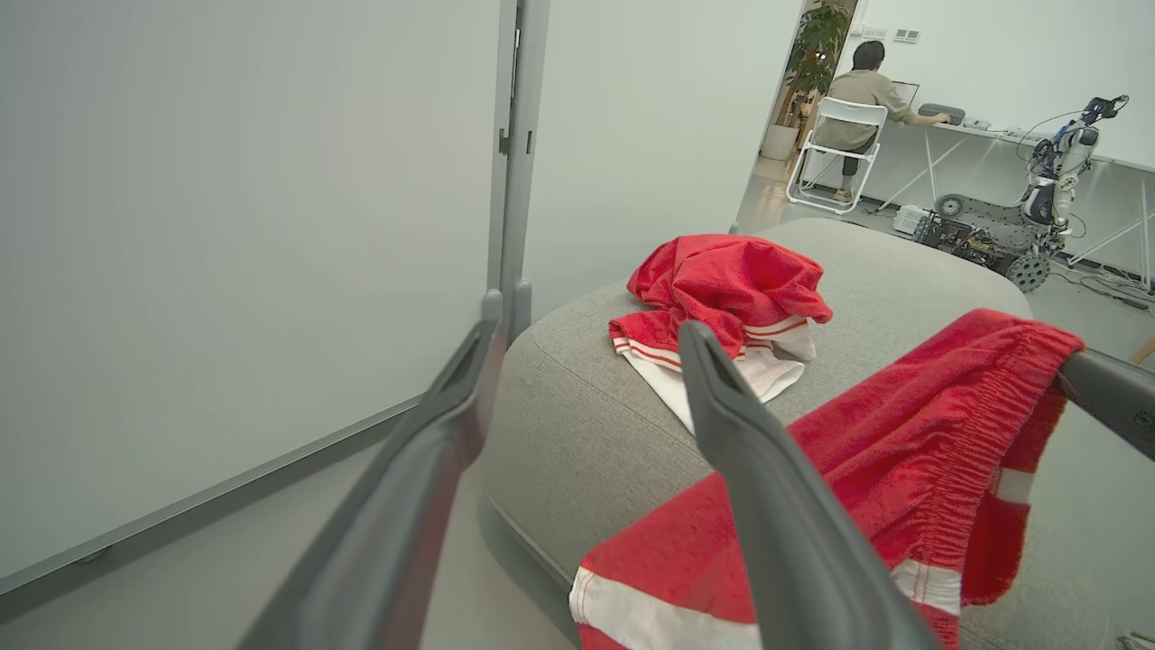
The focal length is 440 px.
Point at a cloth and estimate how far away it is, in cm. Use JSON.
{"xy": [727, 281], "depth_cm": 38.3}
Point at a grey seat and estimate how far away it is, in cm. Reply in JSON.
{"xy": [591, 457], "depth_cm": 39.6}
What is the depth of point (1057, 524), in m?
0.304
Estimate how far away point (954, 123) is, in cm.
285.4
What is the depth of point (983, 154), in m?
2.779
